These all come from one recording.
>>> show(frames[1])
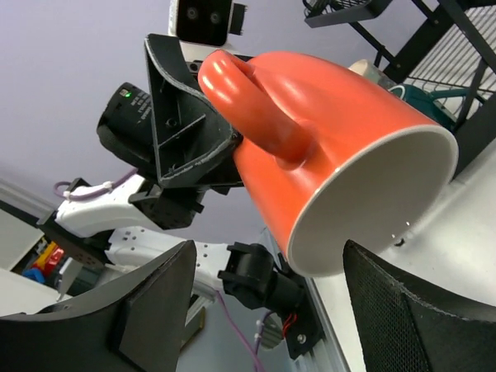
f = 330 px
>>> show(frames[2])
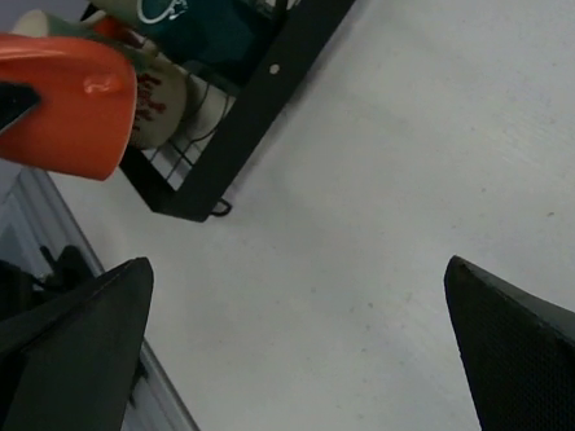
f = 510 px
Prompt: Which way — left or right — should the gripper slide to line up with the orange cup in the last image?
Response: left

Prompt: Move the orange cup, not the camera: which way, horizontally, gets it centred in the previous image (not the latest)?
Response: left

